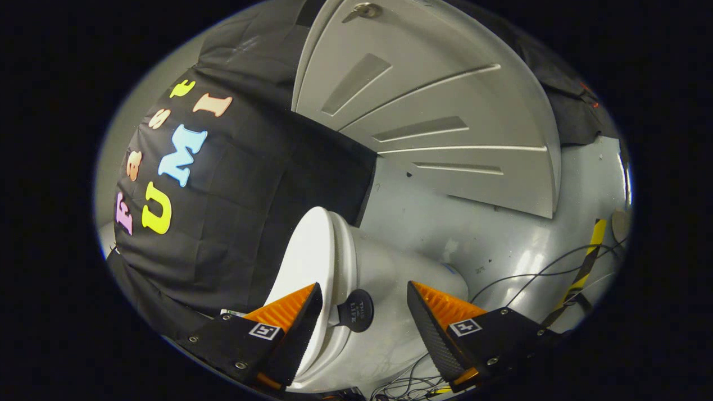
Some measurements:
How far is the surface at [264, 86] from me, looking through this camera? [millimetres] 848mm
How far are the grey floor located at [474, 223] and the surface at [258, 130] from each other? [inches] 48.1in
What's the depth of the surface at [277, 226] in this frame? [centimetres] 98.9cm
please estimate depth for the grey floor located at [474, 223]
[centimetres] 54.8cm
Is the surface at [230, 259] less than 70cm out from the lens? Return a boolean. False
